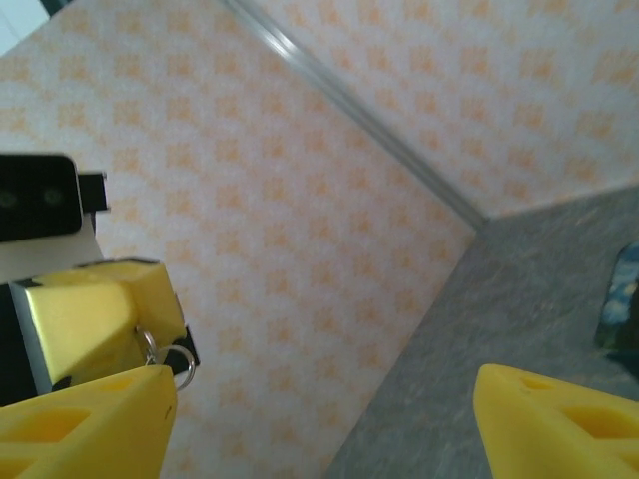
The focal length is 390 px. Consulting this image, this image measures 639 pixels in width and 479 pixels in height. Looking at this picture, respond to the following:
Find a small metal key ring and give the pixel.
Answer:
(182,368)

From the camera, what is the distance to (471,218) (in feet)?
2.959

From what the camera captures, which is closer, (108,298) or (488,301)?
(108,298)

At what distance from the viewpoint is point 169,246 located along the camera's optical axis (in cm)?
73.8

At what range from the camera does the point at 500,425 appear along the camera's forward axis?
0.082 m

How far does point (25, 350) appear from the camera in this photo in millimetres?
165

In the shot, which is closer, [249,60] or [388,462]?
[388,462]

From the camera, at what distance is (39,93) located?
0.715 meters

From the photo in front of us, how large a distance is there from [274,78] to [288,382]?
63.5 centimetres

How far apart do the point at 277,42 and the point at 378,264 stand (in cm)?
52.8

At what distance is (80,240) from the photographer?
20.2cm

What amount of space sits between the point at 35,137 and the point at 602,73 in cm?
90.8

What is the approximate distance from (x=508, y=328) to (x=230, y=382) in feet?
1.632

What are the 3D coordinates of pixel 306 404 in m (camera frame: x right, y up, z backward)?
(-0.035, -0.331, -0.765)

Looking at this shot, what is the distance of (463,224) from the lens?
0.920 m

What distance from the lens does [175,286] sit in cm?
73.2

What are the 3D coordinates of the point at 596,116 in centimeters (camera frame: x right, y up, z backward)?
(38.7, 17.0, -54.8)
